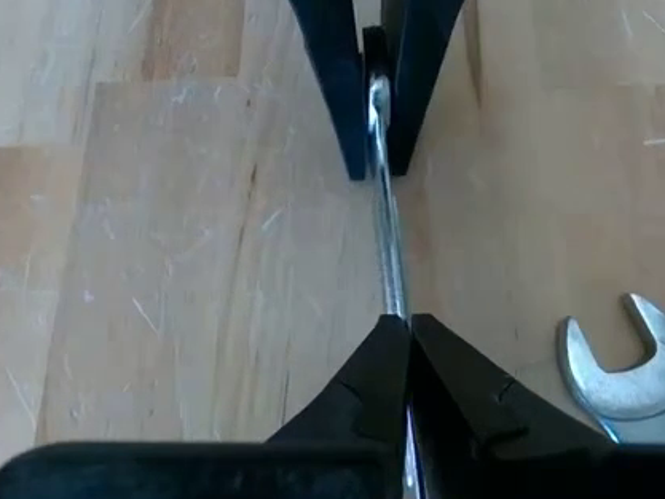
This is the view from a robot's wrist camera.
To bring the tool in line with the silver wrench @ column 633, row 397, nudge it right.
